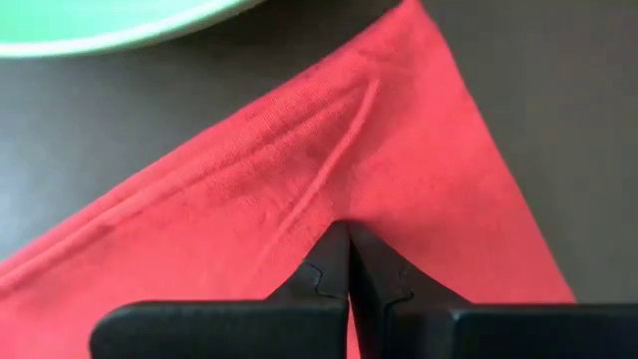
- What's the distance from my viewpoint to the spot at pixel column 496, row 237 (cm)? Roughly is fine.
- Roughly 11 cm from the viewpoint.
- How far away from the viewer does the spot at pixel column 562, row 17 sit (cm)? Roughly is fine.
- 11 cm from the camera.
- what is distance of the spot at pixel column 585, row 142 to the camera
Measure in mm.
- Depth: 111 mm.
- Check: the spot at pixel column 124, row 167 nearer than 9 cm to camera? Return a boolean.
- False
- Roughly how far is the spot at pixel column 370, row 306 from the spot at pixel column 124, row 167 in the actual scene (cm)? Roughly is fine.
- They're about 10 cm apart.
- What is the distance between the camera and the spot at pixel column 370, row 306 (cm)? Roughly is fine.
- The camera is 7 cm from the spot at pixel column 370, row 306.
